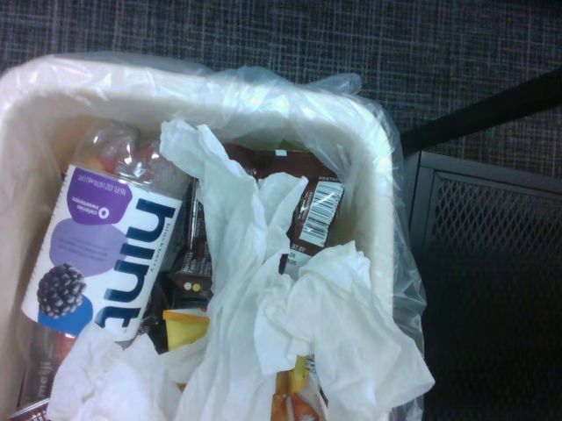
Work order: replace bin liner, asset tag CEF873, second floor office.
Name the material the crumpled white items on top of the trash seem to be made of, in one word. Paper
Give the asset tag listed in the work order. Asset tag CEF873
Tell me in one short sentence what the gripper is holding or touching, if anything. No gripper is visible in the photo, and nothing is seen being held.
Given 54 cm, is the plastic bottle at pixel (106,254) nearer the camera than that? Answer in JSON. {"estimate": true}
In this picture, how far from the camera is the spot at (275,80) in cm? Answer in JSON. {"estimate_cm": 31.7}
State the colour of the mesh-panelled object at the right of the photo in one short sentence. The mesh-panelled object is black.
